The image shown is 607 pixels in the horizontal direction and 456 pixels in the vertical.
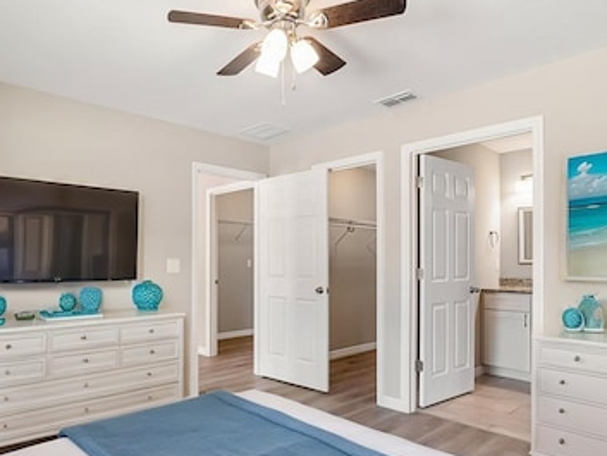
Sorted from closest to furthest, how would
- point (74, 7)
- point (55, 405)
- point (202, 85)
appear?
point (74, 7)
point (55, 405)
point (202, 85)

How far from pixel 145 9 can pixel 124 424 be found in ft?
6.49

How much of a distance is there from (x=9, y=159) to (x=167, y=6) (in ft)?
5.60

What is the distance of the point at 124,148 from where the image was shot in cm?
375

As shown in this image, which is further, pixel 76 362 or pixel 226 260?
pixel 226 260

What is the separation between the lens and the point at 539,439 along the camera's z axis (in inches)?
112

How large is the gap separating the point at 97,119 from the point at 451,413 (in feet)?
12.1

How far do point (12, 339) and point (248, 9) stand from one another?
7.67 feet

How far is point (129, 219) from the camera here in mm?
3671

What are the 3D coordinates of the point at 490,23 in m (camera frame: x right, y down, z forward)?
(0.95, -1.06, 2.72)

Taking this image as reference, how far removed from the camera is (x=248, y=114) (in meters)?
4.00

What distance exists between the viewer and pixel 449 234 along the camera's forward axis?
14.0 feet

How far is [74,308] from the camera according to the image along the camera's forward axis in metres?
3.26

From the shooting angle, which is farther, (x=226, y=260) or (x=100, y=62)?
(x=226, y=260)

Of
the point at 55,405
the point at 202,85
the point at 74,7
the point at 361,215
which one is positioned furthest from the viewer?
the point at 361,215

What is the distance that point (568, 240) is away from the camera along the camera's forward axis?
124 inches

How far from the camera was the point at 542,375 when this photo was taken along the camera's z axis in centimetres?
288

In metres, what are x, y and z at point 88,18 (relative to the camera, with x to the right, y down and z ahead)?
(-1.13, -1.09, 2.34)

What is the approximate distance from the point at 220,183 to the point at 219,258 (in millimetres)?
1074

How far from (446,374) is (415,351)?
451 mm

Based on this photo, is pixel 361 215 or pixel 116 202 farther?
pixel 361 215

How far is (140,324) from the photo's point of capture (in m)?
3.22

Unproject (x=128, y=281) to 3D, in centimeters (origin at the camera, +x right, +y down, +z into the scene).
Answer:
(-148, 45, 366)
